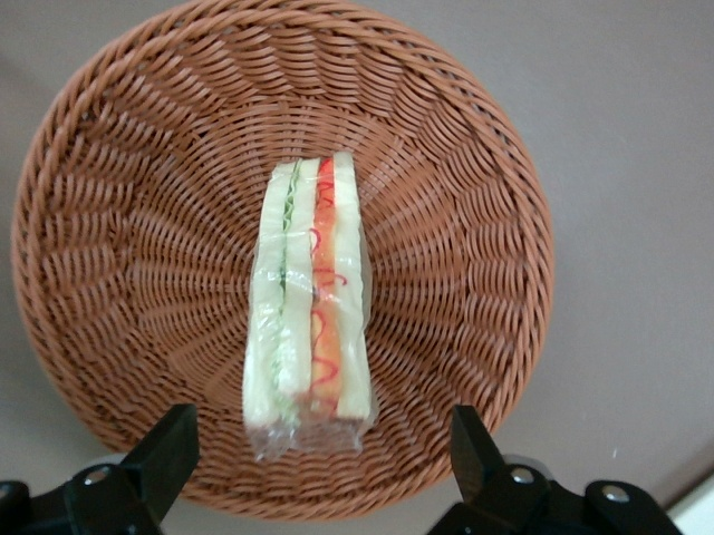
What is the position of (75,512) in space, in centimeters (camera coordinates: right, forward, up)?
(-6.1, 9.2, -5.1)

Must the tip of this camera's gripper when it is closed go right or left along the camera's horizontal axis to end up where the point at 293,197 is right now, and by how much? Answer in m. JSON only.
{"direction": "left", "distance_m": 0.022}

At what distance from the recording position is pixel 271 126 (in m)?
0.257

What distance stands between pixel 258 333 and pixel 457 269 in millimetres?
141

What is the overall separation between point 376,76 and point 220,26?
0.259 ft

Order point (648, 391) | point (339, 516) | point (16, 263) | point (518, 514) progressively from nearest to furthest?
point (518, 514), point (16, 263), point (339, 516), point (648, 391)

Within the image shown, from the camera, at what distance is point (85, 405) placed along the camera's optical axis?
251mm

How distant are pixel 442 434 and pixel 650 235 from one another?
0.179 m

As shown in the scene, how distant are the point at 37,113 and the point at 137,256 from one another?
0.350ft

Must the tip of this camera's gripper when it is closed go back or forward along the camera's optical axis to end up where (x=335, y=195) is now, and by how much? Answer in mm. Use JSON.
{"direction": "forward", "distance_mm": 58}

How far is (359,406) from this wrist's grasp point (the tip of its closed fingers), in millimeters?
13

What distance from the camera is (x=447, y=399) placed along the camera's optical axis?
267 mm

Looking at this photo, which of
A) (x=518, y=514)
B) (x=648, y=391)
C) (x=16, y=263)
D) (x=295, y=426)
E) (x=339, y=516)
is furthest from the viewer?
(x=648, y=391)

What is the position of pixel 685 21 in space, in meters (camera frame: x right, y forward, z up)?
(0.180, 0.240, 0.140)

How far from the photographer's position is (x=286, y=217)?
217 mm

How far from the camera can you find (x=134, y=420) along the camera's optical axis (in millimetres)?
267

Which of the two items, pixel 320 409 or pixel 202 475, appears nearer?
pixel 320 409

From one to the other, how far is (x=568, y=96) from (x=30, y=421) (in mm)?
432

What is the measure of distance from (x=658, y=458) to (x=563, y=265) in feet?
0.529

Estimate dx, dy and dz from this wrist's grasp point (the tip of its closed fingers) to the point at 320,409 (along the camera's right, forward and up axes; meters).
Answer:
(-0.003, 0.002, 0.000)

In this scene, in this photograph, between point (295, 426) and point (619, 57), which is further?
point (619, 57)

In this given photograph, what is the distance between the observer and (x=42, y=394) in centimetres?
31.6

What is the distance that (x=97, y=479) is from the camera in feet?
0.336

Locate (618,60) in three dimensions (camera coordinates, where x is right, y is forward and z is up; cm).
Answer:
(14.8, 24.6, 12.2)

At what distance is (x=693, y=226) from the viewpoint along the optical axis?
0.872 feet

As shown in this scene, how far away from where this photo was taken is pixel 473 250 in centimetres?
26.4

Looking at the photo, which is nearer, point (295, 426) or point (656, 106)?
point (295, 426)
